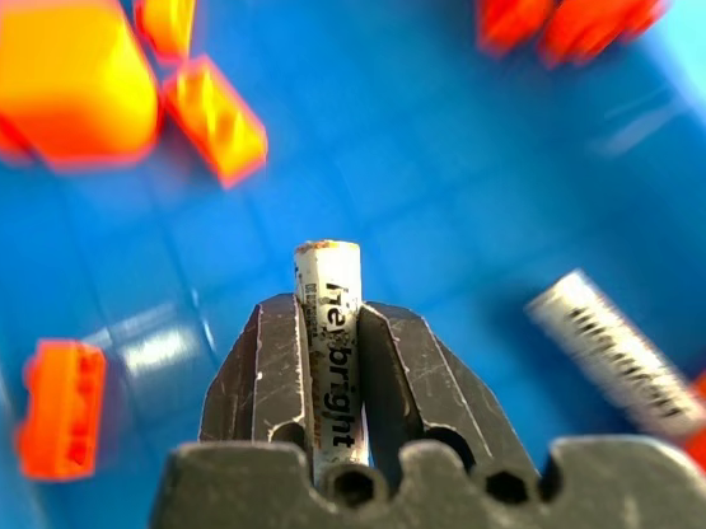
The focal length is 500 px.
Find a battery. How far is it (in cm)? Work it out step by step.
Pixel: (574, 313)
Edge pixels: (550, 288), (692, 435)
Size in pixels = √((692 - 550)² + (435 - 288)²) = 204 px
Real size ≈ 5.4 cm
Depth = focal length · real size / size in pixels = 500 · 5.4 / 204 = 13.2 cm
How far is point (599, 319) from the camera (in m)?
0.142
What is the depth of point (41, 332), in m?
0.161
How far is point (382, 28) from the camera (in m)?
0.188
